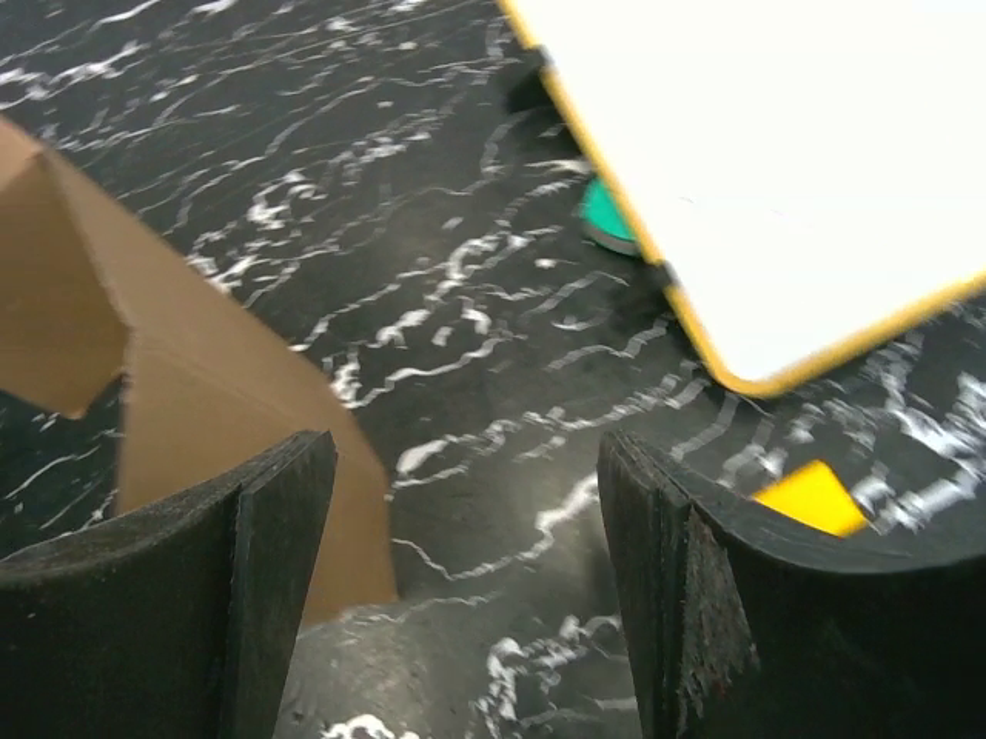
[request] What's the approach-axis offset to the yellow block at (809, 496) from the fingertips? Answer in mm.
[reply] About 39 mm.
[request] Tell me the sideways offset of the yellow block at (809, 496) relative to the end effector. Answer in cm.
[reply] Close to 14.3 cm right.
